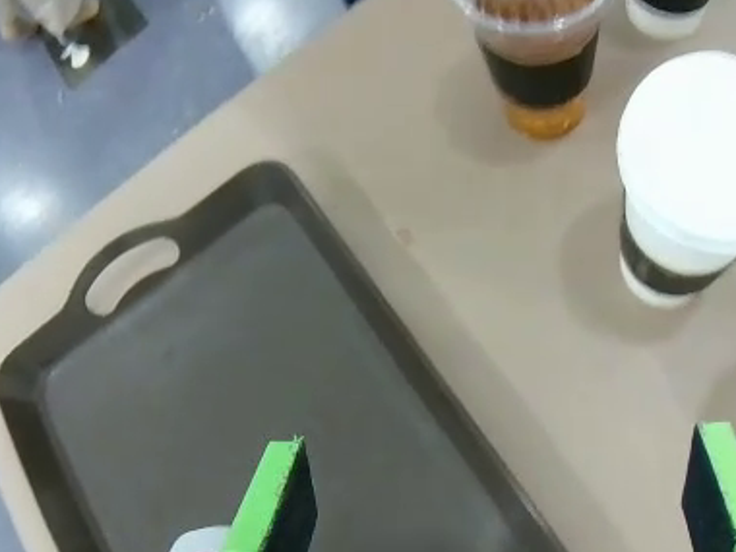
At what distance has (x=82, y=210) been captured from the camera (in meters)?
1.641

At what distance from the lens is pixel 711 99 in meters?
0.277

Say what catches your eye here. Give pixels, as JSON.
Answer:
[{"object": "tray", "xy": [283, 427]}]

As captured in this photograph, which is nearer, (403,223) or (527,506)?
(527,506)

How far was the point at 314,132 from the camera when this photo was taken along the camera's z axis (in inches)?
20.32

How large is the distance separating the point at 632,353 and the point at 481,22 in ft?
0.722

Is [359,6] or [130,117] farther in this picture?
[130,117]

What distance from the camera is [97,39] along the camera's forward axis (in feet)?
5.939

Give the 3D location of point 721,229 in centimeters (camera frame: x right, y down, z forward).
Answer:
(14.7, -1.8, 26.7)

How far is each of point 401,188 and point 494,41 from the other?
0.149 meters

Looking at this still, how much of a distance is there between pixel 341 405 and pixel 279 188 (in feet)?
0.518

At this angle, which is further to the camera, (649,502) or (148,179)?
(148,179)

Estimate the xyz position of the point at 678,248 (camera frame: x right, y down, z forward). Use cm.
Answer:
(14.0, -1.1, 29.5)

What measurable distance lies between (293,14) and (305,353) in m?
1.382

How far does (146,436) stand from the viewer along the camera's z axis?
0.476 meters

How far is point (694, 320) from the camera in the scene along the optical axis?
16.22 inches

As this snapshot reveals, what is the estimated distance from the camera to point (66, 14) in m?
1.714

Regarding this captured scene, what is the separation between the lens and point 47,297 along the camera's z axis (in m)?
0.531
